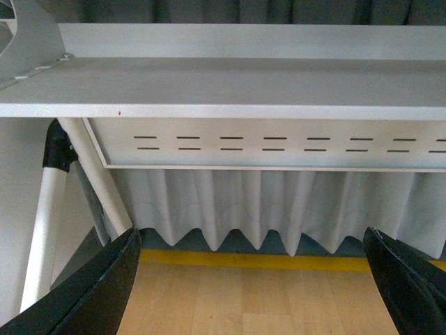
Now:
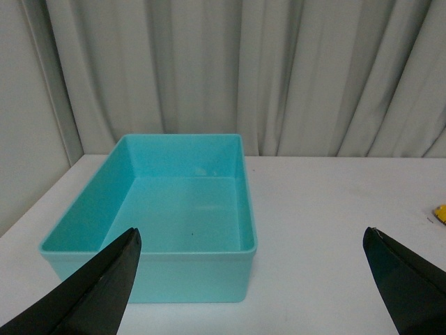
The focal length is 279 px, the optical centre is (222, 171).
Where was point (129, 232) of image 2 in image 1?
on the gripper
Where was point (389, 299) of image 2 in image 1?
on the gripper
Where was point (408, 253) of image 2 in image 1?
on the gripper
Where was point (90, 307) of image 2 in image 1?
on the gripper
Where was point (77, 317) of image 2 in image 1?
on the gripper
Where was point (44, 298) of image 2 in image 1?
on the gripper
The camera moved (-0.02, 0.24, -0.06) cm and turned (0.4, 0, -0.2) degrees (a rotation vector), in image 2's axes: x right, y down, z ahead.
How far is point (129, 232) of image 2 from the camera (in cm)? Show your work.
Same point in image 1: it moves with the camera, so can't triangulate
Depth by eye ≈ 9.4 cm
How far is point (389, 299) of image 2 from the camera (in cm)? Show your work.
Same point in image 1: it moves with the camera, so can't triangulate
Depth by eye ≈ 8.8 cm
